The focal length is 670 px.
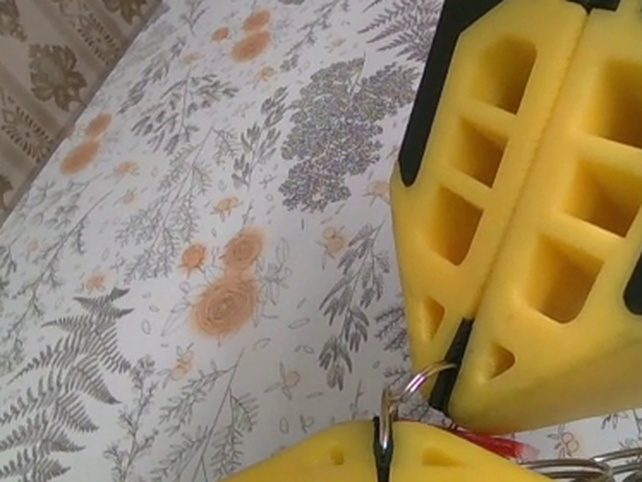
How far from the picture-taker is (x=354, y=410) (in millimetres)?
339

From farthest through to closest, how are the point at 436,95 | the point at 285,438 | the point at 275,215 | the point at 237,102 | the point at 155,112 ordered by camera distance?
the point at 155,112 → the point at 237,102 → the point at 275,215 → the point at 285,438 → the point at 436,95

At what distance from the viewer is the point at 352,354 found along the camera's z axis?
360 millimetres

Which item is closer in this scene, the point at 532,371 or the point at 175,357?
the point at 532,371

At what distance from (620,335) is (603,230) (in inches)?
0.51

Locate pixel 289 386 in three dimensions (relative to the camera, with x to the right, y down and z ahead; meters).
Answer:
(-0.017, 0.078, 0.365)

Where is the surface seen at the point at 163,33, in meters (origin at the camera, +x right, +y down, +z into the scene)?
(-0.162, -0.215, 0.694)

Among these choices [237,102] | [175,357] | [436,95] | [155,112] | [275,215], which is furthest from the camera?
[155,112]

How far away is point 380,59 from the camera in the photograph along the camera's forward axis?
0.512m

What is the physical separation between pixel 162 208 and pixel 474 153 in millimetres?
432

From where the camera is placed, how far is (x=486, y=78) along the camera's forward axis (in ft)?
0.322

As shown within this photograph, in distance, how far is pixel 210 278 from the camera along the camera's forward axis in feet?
1.449

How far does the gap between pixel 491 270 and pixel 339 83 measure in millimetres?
440

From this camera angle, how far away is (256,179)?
1.591 ft

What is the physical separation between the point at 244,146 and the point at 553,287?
0.439 m

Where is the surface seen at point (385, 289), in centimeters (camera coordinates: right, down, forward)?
(3.7, 2.7, 37.7)

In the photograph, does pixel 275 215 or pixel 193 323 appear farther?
pixel 275 215

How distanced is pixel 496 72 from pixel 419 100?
0.045 ft

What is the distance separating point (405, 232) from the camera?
0.107 m

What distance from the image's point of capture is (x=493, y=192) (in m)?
0.094

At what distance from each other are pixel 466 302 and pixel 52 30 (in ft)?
2.255

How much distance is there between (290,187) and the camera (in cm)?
46.4

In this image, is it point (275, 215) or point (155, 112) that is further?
point (155, 112)
